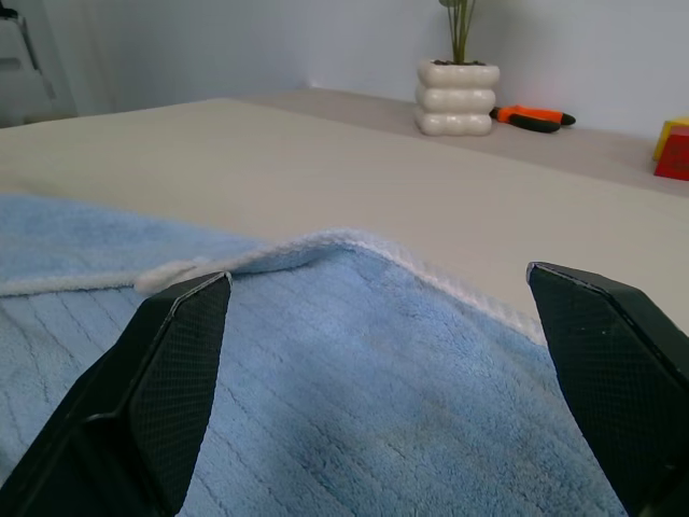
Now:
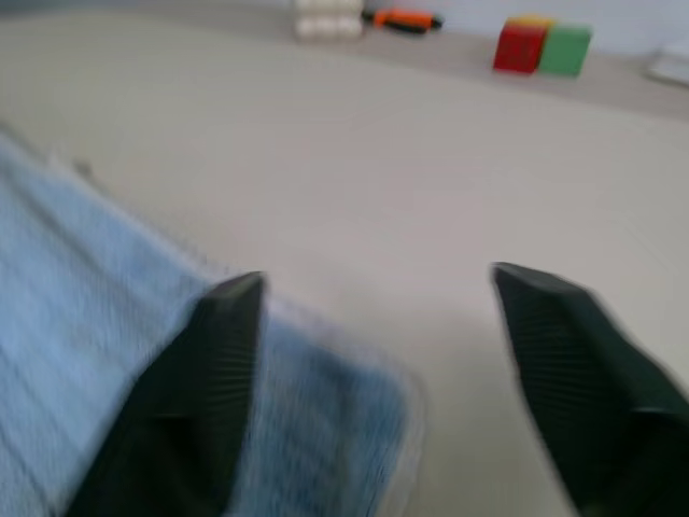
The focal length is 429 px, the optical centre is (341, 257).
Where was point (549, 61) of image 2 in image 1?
out of view
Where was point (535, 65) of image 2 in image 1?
out of view
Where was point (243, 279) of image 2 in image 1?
on the gripper
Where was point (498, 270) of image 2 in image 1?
on the gripper
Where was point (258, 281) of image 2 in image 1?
on the gripper
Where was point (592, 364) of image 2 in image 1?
on the gripper
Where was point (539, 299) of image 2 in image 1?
on the gripper
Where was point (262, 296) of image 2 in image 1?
on the gripper
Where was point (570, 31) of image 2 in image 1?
out of view
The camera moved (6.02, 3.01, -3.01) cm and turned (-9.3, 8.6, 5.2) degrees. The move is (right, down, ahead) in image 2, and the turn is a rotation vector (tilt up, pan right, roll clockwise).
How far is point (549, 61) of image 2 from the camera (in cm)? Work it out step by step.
In image 1: out of view, so can't triangulate
Estimated depth ≈ 42.6 cm
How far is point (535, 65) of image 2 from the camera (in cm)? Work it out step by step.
In image 1: out of view, so can't triangulate
Estimated depth ≈ 43.2 cm
